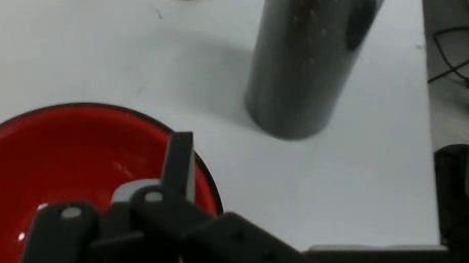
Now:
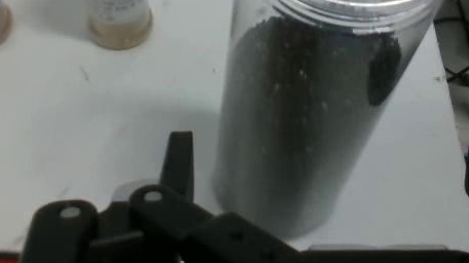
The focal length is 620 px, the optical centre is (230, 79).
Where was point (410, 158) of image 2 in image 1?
[388, 98]
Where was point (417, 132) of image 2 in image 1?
[396, 81]
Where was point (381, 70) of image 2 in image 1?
[358, 7]
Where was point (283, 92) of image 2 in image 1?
[298, 18]
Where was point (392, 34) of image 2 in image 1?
out of view
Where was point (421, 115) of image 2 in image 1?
[401, 70]
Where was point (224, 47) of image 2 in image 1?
[261, 7]
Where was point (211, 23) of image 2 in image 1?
out of view
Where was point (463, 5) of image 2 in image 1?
out of view
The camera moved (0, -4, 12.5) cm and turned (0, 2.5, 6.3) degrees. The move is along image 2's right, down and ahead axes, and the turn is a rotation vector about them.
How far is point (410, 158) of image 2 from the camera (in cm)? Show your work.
In image 1: (388, 98)
Lens distortion: small
Corrected for the turn = (388, 98) rotated by (0, -2.5, -6.3) degrees = (361, 82)
Parallax in y = 82 - 158 = -76 px
Pixels from centre = 82 - 79 = 3 px
Depth = (focal length * move down - pixels from centre * move ahead) / parallax = (620 * (-4) - 3 * 12.5) / (-76) = (-2480 - 37.5) / (-76) = -2517.5 / (-76) = 33.1 cm
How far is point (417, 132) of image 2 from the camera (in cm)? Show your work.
In image 1: (396, 81)
Lens distortion: small
Corrected for the turn = (396, 81) rotated by (0, -2.5, -6.3) degrees = (367, 64)
Parallax in y = 64 - 132 = -68 px
Pixels from centre = 64 - 79 = -15 px
Depth = (focal length * move down - pixels from centre * move ahead) / parallax = (620 * (-4) - (-15) * 12.5) / (-68) = (-2480 - (-187.5)) / (-68) = -2292.5 / (-68) = 33.7 cm
